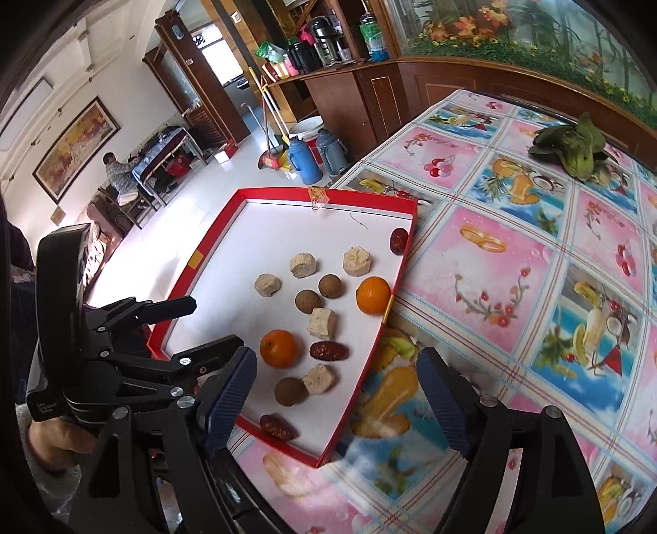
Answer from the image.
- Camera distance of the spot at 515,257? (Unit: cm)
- 20.5cm.
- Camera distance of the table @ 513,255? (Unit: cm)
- 20.7cm.
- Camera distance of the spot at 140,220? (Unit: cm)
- 289.0cm.
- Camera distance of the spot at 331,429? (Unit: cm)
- 18.1cm.
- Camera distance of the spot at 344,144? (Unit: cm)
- 157.2cm.
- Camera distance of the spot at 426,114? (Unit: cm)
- 38.0cm.
